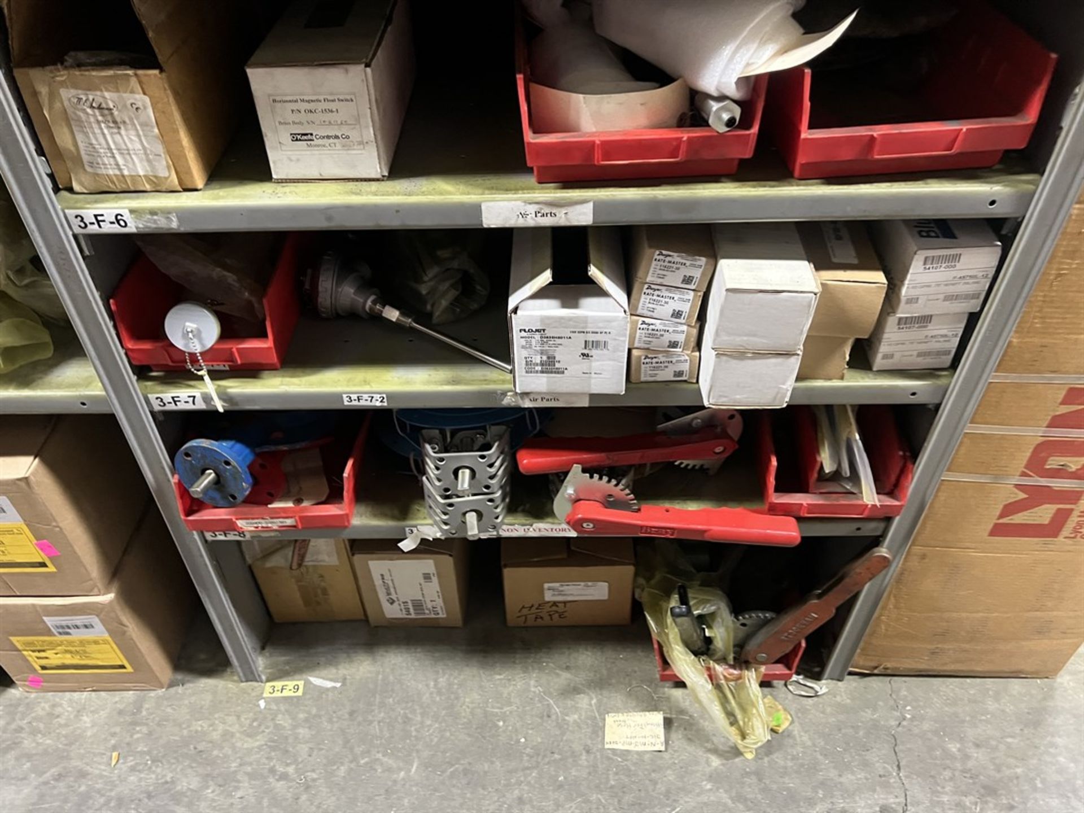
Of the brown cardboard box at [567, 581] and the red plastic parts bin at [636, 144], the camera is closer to the red plastic parts bin.
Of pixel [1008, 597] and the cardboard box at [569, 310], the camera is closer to the cardboard box at [569, 310].
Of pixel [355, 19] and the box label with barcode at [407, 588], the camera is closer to pixel [355, 19].
